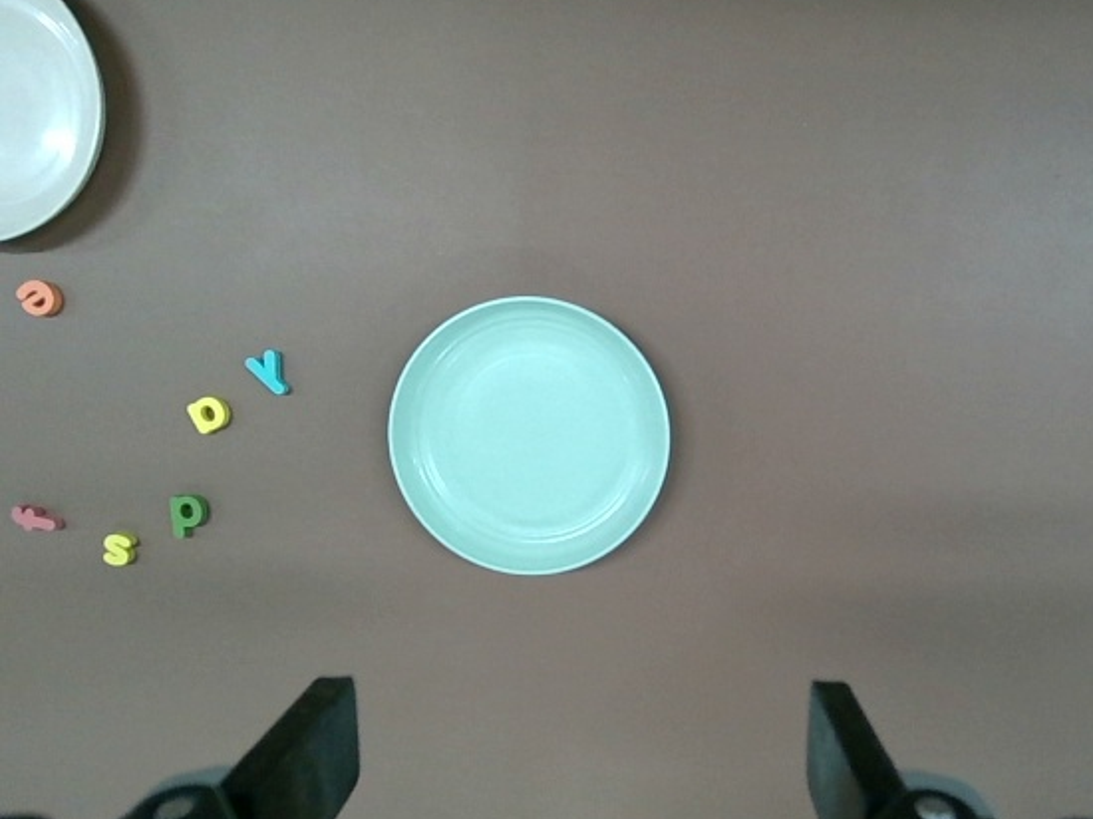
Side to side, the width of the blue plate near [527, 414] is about 7.8 inches.
